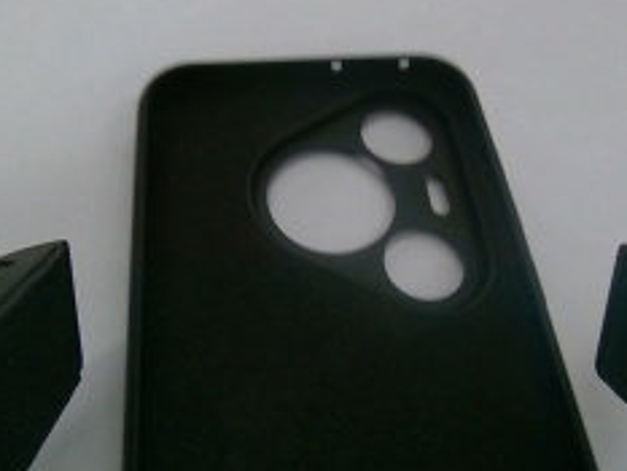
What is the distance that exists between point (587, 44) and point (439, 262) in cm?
9.2

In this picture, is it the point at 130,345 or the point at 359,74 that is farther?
the point at 359,74

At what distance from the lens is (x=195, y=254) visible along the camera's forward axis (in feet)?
0.408

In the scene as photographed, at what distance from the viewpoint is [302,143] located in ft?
0.475

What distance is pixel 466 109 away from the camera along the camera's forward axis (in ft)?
0.494

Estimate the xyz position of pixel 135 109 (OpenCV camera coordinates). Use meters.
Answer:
(-0.045, -0.032, 0.148)

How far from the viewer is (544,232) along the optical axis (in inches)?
5.45

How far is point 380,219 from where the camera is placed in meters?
0.136

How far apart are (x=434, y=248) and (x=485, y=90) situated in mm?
55

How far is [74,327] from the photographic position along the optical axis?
88 mm

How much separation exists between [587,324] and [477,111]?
57 millimetres

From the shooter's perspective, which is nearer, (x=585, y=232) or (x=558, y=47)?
(x=585, y=232)

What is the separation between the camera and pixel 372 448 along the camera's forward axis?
4.18 inches

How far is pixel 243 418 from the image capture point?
10.7 cm

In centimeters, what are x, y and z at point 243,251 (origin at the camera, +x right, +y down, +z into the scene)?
(-1.5, 0.4, 12.6)

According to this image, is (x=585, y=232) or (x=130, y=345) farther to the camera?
(x=585, y=232)

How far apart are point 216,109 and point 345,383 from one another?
0.075 metres

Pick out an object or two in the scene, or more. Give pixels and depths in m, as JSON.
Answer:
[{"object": "case", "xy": [353, 410], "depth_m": 0.110}]
